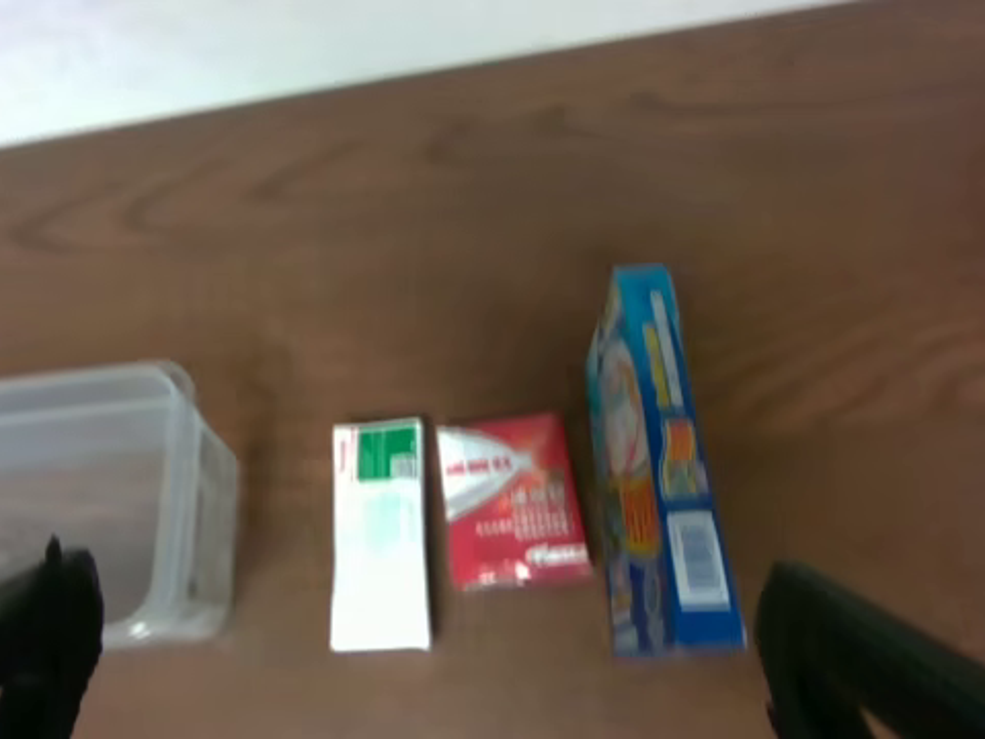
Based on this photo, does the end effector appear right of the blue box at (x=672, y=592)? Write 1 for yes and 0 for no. 0
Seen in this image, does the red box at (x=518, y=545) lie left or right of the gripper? Right
